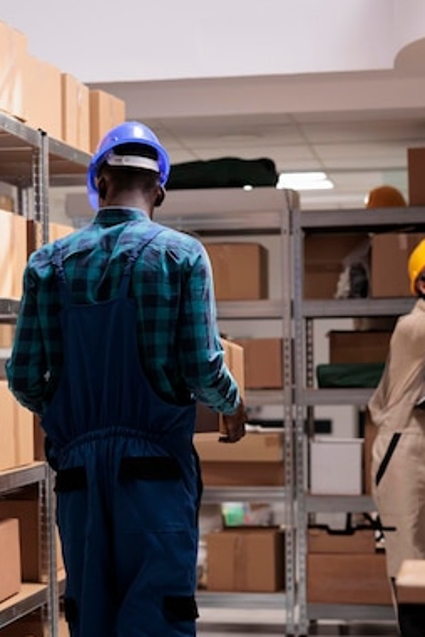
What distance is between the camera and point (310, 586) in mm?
7749

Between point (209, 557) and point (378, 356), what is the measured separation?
4.84 feet

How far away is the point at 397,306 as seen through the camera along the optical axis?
7770mm

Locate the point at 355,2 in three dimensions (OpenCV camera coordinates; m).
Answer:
(0.74, -1.64, 7.49)

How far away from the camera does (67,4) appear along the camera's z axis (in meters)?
7.76

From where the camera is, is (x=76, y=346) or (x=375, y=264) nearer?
(x=76, y=346)

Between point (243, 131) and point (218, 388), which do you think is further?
point (243, 131)

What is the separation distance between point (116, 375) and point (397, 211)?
14.2 feet

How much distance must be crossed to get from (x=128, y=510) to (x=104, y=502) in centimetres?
7

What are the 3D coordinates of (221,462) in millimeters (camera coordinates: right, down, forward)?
(52, 809, 7987)

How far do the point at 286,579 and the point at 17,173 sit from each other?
3.06 m

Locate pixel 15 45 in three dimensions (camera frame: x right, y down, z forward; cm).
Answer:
(-69, -96, 503)

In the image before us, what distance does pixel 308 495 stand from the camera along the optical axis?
7.84 m

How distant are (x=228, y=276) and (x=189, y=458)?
425cm

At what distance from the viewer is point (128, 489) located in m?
3.67

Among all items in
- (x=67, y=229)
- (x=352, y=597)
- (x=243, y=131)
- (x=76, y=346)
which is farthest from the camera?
(x=243, y=131)

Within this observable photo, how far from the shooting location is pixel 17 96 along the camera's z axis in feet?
16.4

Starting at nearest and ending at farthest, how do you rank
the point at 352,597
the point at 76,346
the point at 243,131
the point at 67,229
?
1. the point at 76,346
2. the point at 67,229
3. the point at 352,597
4. the point at 243,131

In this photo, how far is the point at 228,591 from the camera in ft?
26.0

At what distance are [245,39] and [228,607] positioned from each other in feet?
10.4

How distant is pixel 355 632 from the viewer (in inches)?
311

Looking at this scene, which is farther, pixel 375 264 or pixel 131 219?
pixel 375 264

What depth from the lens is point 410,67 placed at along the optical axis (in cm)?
757
